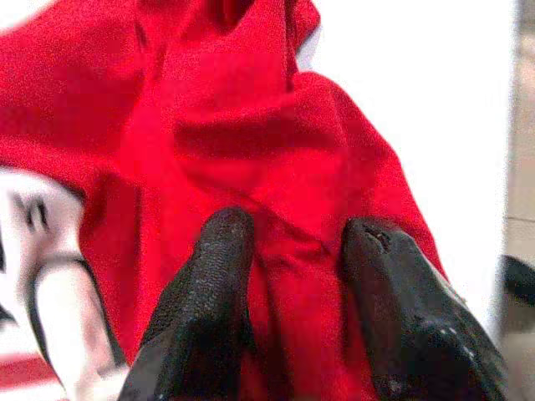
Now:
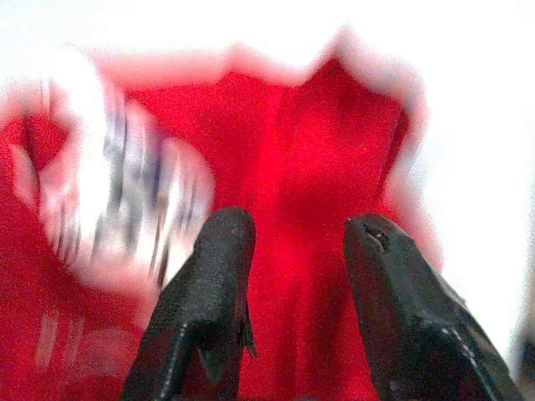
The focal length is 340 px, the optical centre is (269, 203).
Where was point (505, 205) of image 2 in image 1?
[462, 192]
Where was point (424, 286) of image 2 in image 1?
on the gripper
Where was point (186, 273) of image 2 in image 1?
on the gripper
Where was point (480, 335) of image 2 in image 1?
on the gripper
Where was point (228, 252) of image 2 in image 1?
on the gripper
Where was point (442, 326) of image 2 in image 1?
on the gripper
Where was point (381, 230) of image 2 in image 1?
on the gripper
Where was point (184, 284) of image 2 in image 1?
on the gripper
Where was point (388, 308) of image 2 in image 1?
on the gripper
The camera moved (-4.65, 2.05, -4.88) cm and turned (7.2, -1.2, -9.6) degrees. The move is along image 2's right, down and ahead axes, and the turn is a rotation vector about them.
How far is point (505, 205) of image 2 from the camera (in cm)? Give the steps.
Same point in image 1: (462, 192)
Lens distortion: small
With the camera's turn undone = (462, 192) rotated by (-7.2, 1.2, 9.6) degrees = (469, 269)
Disparity in y = 269 - 205 = 64 px
Pixels from centre = 269 - 203 = 66 px
Depth = (focal length * move down - pixels from centre * move ahead) / disparity = (340 * 2.05 - 66 * (-4.88)) / 64 = (697 - (-322.08)) / 64 = 1019.08 / 64 = 15.9 cm
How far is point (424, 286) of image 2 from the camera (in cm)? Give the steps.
Same point in image 1: it moves with the camera, so can't triangulate
Depth: about 6.4 cm
